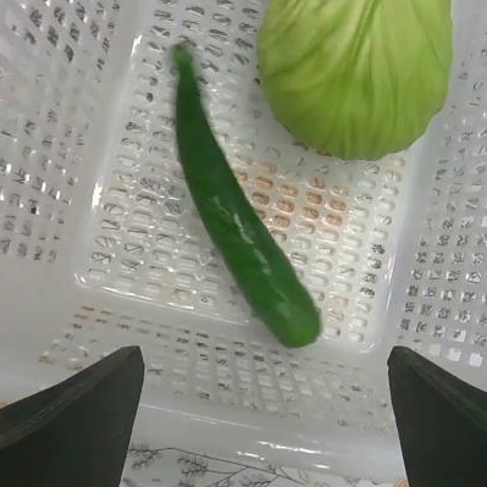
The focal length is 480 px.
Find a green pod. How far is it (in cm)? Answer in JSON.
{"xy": [244, 244], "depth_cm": 25.6}
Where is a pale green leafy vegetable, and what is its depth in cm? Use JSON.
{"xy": [357, 67], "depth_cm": 21.1}
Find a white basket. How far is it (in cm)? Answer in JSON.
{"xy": [25, 183], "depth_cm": 20.9}
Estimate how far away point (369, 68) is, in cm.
21.1
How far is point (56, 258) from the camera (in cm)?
25.7
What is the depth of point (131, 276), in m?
0.273
